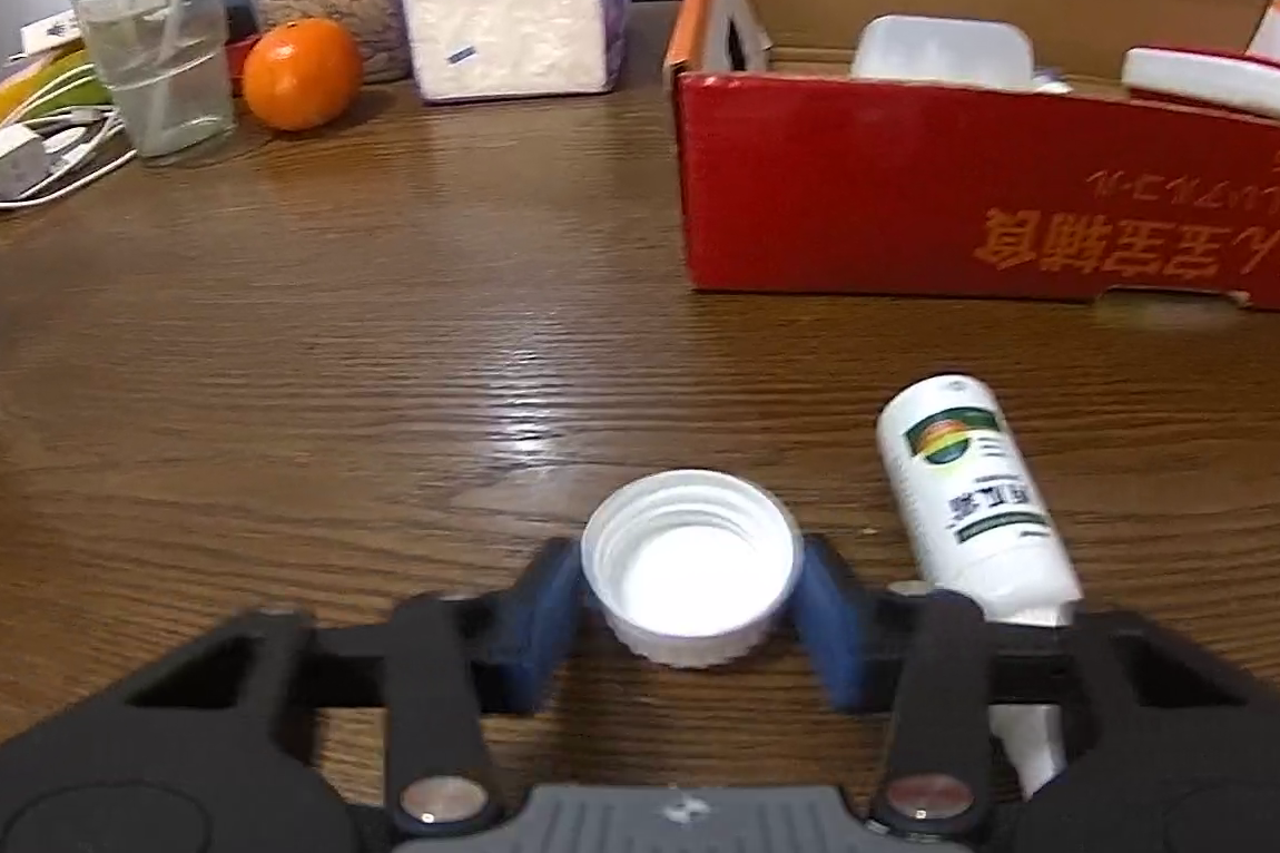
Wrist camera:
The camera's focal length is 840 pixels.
Range to the white cap at 691,556? That's 0.153 metres.
What's the camera depth reading for the red cardboard box at 820,179? Around 0.224 metres.
What's the as-the-crow-flies distance from the red cardboard box at 820,179 to the white cap at 691,556? About 0.117 metres.
Give your best guess for how wide the white cap at 691,556 is. Somewhere near 0.038 metres.
